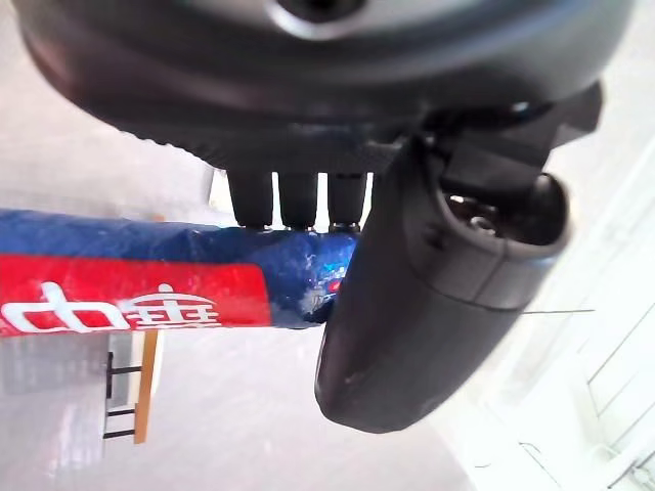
Depth to the surface at (455, 259), please. (in cm) about 5.3 centimeters
Depth to the surface at (334, 383), please. (in cm) about 8.5 centimeters
Depth to the surface at (143, 182), please. (in cm) about 35.3 centimeters
Depth to the surface at (325, 268), please. (in cm) about 11.2 centimeters
Depth to the surface at (231, 289), please. (in cm) about 10.3 centimeters
Depth to the surface at (389, 167), please. (in cm) about 6.2 centimeters
Can you tell if the surface at (593, 141) is more than 30 centimeters away from the camera? yes
In the actual world, the surface at (325, 268) is how far from the surface at (455, 259) (cm)? about 6.3 centimeters
